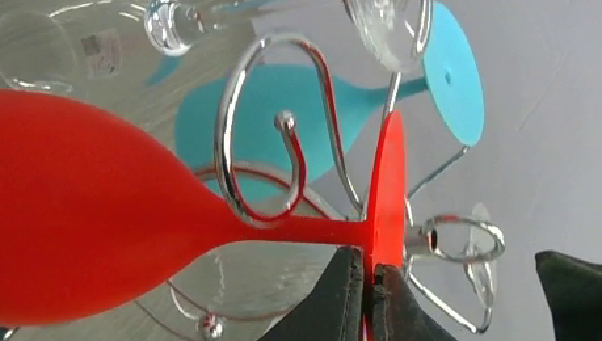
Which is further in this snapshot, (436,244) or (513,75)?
(513,75)

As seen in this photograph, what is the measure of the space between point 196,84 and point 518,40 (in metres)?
0.383

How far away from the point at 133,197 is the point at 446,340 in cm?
10.5

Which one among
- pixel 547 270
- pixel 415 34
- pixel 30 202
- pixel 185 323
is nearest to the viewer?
pixel 30 202

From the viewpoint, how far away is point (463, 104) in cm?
29.7

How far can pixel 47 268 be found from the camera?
0.523 feet

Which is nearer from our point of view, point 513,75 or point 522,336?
point 513,75

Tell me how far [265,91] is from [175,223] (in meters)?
0.183

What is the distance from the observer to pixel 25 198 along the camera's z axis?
0.159 m

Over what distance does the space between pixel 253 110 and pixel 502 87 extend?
467 mm

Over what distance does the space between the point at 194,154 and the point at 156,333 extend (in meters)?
0.280

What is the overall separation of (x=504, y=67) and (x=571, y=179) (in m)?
0.176

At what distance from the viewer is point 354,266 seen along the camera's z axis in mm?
127

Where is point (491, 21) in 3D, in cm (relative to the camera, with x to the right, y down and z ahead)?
(23.1, -18.1, 67.0)

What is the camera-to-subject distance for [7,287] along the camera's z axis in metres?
0.163

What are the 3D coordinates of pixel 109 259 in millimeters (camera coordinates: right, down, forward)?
(-51, 24, 161)

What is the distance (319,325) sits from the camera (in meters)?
0.091

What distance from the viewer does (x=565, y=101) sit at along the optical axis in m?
0.672

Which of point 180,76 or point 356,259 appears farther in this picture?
point 180,76

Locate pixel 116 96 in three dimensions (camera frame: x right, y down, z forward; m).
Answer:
(-0.166, -0.067, 0.548)

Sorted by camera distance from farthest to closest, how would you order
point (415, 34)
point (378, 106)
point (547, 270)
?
1. point (547, 270)
2. point (378, 106)
3. point (415, 34)

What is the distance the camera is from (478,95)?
31.6 cm

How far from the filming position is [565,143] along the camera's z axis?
69.4 cm
